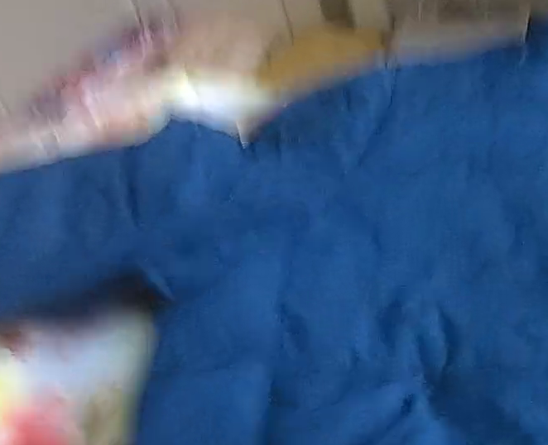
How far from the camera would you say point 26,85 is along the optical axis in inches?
49.99

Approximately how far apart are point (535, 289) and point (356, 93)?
0.501 ft

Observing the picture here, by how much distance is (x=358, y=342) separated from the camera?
0.470ft

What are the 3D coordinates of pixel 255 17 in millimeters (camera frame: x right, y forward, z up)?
(-55, 977, 411)

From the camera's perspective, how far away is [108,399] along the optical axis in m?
0.188

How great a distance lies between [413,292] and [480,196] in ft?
0.176

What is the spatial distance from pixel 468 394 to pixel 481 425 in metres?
0.010

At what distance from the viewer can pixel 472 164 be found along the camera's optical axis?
19.6cm

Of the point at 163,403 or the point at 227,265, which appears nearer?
the point at 163,403

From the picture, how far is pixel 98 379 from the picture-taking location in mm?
197

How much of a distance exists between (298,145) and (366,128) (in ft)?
0.106

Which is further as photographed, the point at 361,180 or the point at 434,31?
the point at 434,31

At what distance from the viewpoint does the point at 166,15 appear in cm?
90.4

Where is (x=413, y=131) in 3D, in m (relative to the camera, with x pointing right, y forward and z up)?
(0.061, 0.224, 0.042)

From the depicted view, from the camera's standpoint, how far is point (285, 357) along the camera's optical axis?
5.83 inches

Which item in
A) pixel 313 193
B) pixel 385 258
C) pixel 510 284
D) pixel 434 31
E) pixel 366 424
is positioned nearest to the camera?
pixel 366 424

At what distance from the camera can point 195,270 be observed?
0.189 meters

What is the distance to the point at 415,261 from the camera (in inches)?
6.44

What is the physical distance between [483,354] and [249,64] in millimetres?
789

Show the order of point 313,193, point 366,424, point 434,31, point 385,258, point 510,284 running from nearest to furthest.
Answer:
1. point 366,424
2. point 510,284
3. point 385,258
4. point 313,193
5. point 434,31

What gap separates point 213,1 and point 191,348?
3.363ft

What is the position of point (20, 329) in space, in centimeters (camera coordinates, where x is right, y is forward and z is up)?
(-12.4, 22.0, -4.4)

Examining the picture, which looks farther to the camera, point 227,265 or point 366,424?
point 227,265
